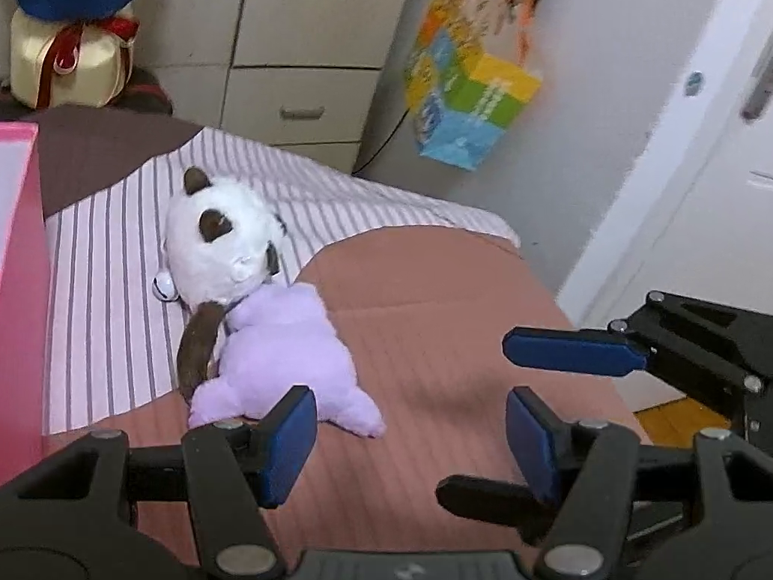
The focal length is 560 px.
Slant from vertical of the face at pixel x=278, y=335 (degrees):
80 degrees
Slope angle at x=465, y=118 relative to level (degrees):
81 degrees
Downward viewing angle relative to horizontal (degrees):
39 degrees
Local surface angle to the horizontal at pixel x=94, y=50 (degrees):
72 degrees
